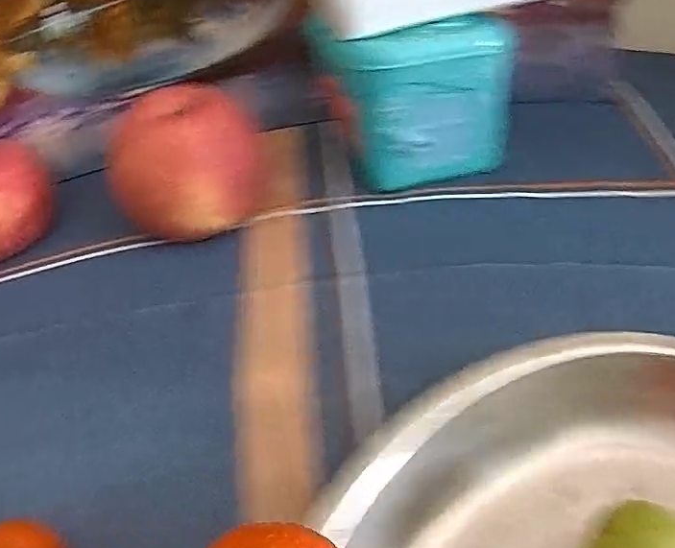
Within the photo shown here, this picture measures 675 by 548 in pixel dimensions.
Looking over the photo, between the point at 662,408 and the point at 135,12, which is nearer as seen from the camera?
the point at 662,408

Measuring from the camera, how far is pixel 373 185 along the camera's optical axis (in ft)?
0.986

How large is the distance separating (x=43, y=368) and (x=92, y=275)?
0.188 ft

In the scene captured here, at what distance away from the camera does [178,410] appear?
217 mm

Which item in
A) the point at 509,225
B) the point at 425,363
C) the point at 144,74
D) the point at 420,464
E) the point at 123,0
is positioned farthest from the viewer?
the point at 144,74

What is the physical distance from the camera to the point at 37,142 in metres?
0.340

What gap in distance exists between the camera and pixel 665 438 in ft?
0.601

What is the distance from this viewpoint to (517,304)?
9.11 inches

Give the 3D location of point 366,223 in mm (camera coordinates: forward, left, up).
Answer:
(278, -14, 24)

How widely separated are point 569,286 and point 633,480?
8.7 cm

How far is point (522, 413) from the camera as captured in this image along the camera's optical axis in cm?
18.2

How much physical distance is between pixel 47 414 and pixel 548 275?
22.3 centimetres

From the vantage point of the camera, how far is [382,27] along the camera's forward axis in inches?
9.45

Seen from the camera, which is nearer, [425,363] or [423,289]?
[425,363]

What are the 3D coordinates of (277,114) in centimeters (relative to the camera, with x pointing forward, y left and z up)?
(34.9, 3.4, 9.8)

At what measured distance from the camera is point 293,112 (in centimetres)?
35.0

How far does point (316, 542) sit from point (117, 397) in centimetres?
14.3

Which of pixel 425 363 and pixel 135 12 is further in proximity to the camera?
pixel 135 12

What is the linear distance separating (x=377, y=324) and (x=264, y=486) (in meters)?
0.078

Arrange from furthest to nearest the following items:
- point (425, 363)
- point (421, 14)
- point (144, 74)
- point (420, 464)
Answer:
point (144, 74), point (421, 14), point (425, 363), point (420, 464)

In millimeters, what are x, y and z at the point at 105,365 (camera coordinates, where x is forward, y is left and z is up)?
(239, 100, -37)

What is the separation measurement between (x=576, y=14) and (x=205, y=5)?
0.211 meters

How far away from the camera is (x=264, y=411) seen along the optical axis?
8.27 inches
